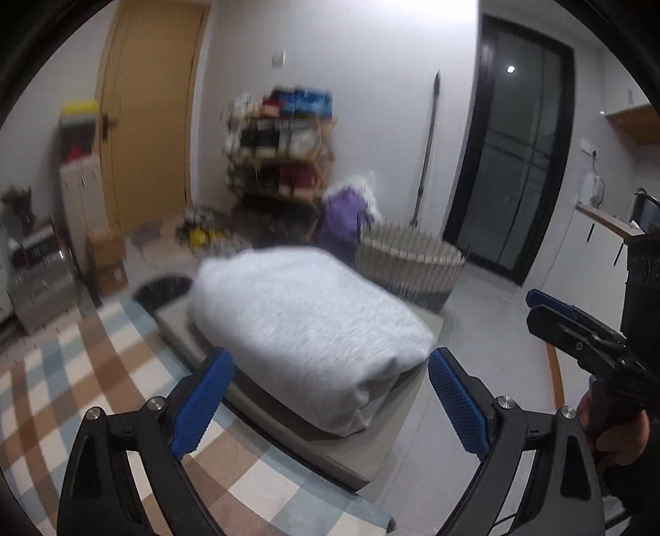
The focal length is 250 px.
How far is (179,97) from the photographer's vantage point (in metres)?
1.380

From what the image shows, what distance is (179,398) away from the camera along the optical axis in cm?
6.6

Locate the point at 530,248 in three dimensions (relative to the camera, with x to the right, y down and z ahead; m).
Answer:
(1.313, -0.218, 1.279)

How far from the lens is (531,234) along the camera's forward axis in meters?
1.247

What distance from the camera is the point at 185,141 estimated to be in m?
1.670

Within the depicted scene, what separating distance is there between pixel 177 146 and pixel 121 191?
1.990ft

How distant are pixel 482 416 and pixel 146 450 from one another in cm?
9.5

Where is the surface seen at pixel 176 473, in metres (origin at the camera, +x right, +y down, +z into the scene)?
(-0.035, 0.044, 0.038)

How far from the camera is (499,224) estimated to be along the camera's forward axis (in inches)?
53.30

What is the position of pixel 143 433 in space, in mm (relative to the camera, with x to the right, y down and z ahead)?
(-51, 42, 47)

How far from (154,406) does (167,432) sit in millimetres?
11

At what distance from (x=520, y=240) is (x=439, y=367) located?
1.737 m

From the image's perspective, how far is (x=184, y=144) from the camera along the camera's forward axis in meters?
1.671

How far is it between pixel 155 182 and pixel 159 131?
0.419 metres

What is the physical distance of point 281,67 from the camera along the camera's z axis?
120.4 cm

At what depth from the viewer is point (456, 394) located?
77mm

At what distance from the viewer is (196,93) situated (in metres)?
1.496

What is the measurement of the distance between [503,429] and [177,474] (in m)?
0.085
